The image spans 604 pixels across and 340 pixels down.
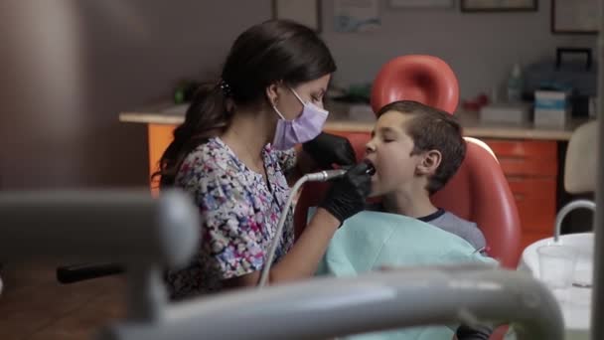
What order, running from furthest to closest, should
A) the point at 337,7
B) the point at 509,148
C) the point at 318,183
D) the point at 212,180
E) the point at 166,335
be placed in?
the point at 337,7
the point at 509,148
the point at 318,183
the point at 212,180
the point at 166,335

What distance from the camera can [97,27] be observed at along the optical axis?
15.7ft

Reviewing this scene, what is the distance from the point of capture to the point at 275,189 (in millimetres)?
2029

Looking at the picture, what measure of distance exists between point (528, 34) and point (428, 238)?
2.42 meters

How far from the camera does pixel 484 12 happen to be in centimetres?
423

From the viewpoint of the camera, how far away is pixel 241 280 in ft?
5.96

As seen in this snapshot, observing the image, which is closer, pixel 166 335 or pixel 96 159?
pixel 166 335

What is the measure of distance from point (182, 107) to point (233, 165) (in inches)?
100

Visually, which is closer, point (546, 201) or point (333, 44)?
point (546, 201)

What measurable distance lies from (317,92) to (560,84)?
2.27 m

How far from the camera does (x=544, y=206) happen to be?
374 cm

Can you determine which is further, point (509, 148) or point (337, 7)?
point (337, 7)

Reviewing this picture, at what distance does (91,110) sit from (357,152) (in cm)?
291

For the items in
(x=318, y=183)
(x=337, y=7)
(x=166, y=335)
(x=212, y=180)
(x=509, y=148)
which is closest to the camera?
(x=166, y=335)

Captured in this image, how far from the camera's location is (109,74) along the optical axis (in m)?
4.82

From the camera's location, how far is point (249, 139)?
1.98 m

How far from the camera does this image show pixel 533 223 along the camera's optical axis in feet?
12.3

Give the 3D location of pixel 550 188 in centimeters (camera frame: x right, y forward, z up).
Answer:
(101, 372, -7)

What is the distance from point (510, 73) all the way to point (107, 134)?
2122 mm

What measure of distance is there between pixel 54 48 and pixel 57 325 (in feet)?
5.48

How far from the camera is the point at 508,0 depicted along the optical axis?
4.17 metres

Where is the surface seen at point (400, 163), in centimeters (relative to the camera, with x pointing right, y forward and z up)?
(23, 210, 1)

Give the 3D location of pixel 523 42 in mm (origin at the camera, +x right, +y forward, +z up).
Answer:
(1014, 4207, 586)
